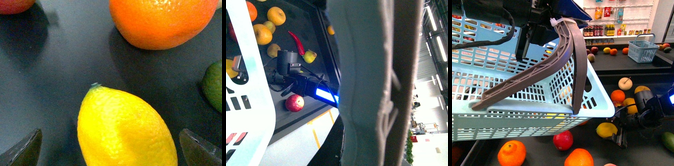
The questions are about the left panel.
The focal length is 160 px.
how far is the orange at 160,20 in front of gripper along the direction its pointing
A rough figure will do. ~2 inches.
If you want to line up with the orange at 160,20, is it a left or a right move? Right.
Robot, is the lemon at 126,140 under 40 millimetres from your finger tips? Yes.
